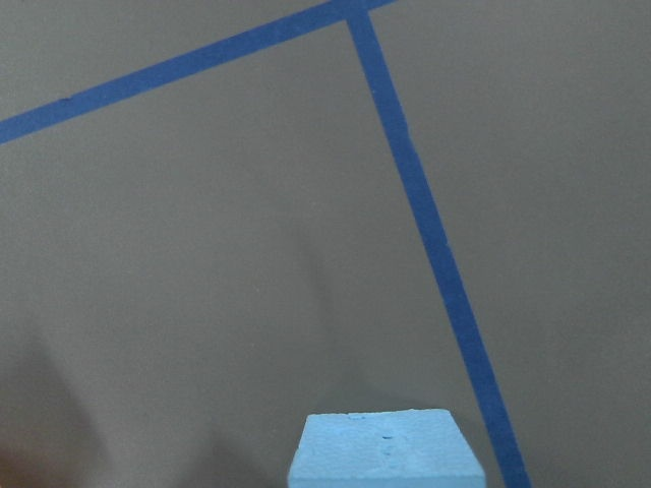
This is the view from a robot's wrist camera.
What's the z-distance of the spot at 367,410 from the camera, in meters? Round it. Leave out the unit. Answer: 0.20
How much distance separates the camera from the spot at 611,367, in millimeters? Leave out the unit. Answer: 193
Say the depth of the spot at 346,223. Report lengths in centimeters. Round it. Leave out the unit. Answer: 20
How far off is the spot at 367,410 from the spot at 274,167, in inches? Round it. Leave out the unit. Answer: 4
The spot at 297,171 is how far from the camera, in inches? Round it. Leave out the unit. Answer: 8
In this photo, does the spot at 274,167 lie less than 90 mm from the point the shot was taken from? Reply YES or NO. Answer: NO
